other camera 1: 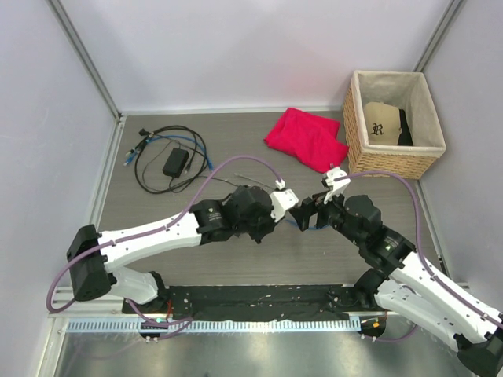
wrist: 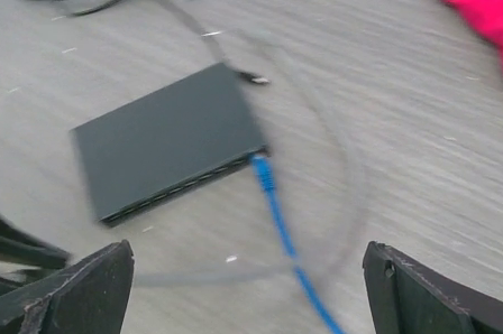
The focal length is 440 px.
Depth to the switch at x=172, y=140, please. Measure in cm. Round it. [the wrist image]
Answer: Roughly 38 centimetres from the viewpoint.
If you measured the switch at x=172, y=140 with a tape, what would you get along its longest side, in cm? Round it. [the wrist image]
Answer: It's 15 centimetres long.
